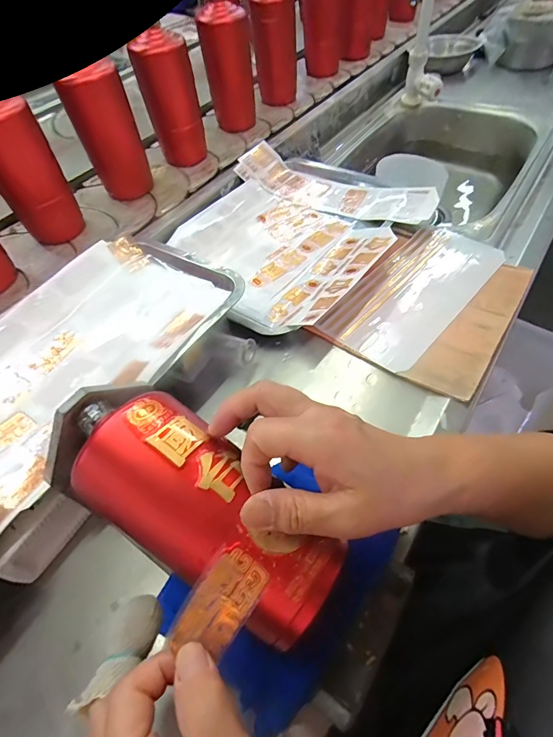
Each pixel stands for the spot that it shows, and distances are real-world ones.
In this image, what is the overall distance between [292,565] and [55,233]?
1.794 feet

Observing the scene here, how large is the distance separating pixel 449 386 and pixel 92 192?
62.0 cm

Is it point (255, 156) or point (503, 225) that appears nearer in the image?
point (503, 225)

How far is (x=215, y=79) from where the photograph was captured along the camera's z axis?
0.662 metres

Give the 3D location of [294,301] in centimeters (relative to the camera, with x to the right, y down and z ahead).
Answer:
(2.5, -8.5, 48.2)

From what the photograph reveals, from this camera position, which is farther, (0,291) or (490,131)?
(490,131)

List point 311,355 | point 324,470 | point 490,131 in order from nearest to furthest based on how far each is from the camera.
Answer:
point 324,470, point 311,355, point 490,131

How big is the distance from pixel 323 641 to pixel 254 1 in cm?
91.8

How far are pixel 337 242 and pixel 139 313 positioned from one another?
279 mm

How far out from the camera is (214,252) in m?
0.561

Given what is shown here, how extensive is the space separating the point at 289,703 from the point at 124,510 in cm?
15.9

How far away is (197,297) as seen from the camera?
1.466 feet

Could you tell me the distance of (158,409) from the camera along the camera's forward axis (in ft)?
0.841

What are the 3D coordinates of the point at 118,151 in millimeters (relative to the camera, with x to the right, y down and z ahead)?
(-225, -315, 573)

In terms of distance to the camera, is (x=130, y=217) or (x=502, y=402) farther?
(x=502, y=402)

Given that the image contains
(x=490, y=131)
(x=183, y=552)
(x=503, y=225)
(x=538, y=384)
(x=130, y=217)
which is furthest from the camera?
(x=538, y=384)

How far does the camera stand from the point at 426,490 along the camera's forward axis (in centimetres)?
20.2

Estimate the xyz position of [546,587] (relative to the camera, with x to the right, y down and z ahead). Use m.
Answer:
(0.167, 0.134, 0.229)

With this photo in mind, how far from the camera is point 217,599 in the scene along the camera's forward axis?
213mm

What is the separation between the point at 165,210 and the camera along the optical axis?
594mm

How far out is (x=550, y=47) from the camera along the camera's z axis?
76.2 centimetres

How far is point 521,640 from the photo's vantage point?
0.220 m
